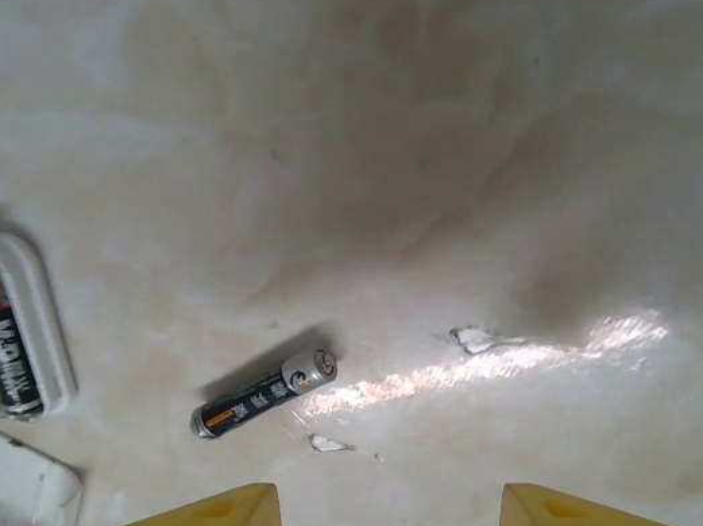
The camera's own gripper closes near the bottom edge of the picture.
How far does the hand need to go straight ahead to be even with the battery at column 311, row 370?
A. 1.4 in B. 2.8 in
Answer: A.
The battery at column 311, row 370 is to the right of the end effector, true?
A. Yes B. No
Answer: B.
